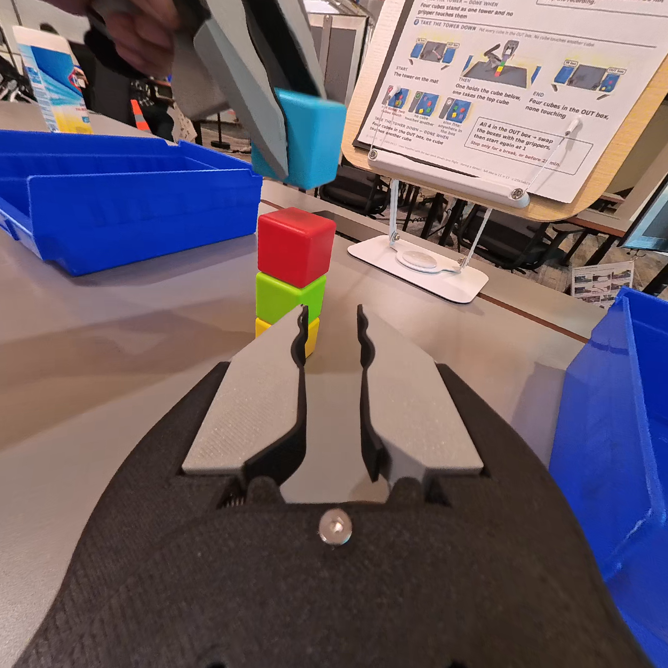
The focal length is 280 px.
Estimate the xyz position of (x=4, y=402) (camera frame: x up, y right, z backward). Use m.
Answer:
(-0.046, -0.221, -0.188)

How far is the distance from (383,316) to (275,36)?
0.856 ft

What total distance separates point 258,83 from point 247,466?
16.5 centimetres

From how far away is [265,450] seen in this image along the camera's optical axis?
0.07 meters

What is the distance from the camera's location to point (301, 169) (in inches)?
6.25

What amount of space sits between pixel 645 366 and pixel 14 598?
0.49 metres

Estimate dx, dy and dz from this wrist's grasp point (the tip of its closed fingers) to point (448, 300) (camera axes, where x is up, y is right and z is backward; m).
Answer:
(0.035, 0.170, -0.261)

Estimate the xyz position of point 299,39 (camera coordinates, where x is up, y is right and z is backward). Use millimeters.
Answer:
(168, -20, -161)

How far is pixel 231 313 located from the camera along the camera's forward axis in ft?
0.99

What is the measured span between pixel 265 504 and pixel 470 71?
1.594ft

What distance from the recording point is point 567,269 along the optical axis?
320.7 cm

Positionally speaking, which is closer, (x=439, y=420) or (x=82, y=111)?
(x=439, y=420)

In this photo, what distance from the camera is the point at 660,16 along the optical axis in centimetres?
26.9

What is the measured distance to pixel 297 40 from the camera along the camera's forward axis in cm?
16.0

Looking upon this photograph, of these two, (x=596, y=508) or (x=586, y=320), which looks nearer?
(x=596, y=508)

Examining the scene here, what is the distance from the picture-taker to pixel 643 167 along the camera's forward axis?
4634mm

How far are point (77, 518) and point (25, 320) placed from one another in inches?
7.96

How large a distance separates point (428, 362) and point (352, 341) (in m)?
0.21

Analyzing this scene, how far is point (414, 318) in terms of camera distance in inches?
14.10

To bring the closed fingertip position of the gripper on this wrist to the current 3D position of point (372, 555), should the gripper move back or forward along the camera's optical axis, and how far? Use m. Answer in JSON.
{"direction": "back", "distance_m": 0.106}

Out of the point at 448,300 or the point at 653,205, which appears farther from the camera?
the point at 653,205

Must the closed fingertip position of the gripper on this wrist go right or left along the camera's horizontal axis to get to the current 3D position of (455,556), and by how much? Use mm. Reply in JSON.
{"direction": "right", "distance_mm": 20}

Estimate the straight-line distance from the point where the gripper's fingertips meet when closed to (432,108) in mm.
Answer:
369

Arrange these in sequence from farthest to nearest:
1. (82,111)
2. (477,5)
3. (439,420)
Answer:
(82,111), (477,5), (439,420)

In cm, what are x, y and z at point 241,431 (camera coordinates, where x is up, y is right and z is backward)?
(-2.5, -2.3, -7.1)

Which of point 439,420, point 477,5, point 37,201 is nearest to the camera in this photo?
point 439,420

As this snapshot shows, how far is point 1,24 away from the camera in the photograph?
3.62m
